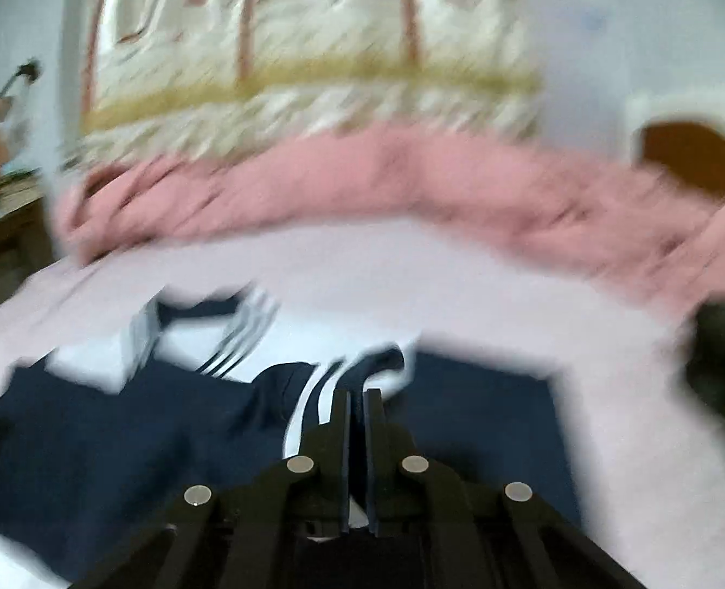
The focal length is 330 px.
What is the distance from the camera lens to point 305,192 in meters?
0.65

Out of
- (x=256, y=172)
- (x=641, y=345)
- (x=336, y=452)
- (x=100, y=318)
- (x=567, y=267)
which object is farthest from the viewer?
(x=256, y=172)

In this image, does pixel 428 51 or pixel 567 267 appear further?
pixel 428 51

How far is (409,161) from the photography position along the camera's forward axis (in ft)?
2.16

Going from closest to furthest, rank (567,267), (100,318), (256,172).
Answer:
(100,318) < (567,267) < (256,172)

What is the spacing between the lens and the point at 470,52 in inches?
29.06

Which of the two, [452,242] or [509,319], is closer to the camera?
[509,319]

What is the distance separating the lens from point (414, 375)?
0.847ft

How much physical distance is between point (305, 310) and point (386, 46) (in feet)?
2.57

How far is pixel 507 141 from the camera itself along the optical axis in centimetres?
60.9

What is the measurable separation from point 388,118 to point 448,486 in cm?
89.9

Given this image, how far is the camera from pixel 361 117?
78.4 centimetres

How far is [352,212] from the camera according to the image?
26.90 inches

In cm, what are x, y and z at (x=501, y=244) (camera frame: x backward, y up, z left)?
(-51.7, 8.5, -23.1)

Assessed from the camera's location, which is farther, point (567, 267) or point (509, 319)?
point (567, 267)

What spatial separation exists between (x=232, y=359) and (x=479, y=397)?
0.708 feet

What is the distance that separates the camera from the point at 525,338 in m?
0.30

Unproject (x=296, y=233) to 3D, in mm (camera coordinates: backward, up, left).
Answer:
(-622, 117, 126)

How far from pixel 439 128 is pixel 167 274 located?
24.06 inches

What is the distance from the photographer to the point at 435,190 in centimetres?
61.9

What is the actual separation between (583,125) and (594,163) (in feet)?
1.86

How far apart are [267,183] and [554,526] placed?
27.44 inches

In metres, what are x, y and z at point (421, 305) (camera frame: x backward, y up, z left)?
(-0.367, -0.012, -0.066)
